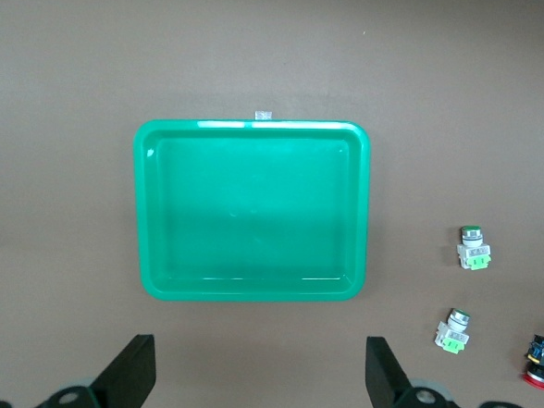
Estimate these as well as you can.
- Estimate how far the spot at (428, 4) lies from the green tray seen at (253, 210) in the physical scene. In centimeters, please.
- About 38.6 centimeters
- Quick one: depth of the green tray seen at (253, 210), in centimeters?
- About 54.4 centimeters
- The spot at (107, 87) is how far from the camera, in centimeters?
- About 52.3 centimeters
- Checking: how far is the spot at (423, 0) from the spot at (513, 54), in centimeters?
- About 15.3 centimeters
- Is the gap between the camera and the spot at (465, 288) smaller than 30 centimeters? Reply YES or NO.
- NO
- What's the distance from my viewpoint to the spot at (428, 4), in centimeters?
- About 49.8 centimeters
- If I drew a straight line from the spot at (267, 71) to the spot at (107, 87), how long would it be, in centimeters?
- About 23.2 centimeters
